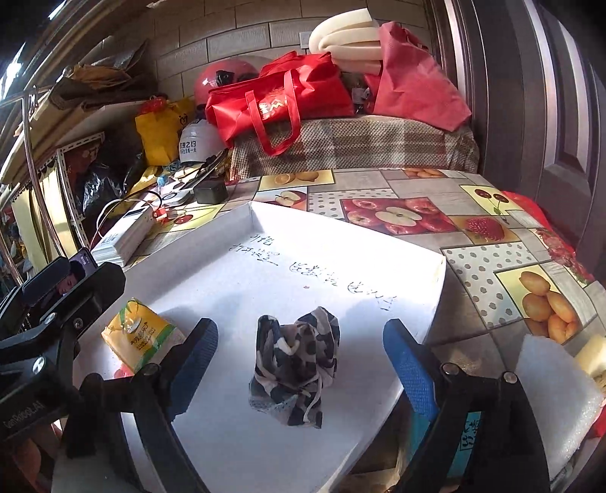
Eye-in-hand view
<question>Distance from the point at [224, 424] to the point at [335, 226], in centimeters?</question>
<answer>20.0 cm.</answer>
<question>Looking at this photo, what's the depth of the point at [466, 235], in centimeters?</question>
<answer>25.9 cm.</answer>
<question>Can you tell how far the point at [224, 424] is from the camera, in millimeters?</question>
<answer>116 mm.</answer>
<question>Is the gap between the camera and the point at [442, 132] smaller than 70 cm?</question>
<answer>Yes.</answer>
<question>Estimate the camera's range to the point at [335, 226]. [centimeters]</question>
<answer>23.4 cm.</answer>
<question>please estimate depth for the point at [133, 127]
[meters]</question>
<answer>0.744 m.</answer>
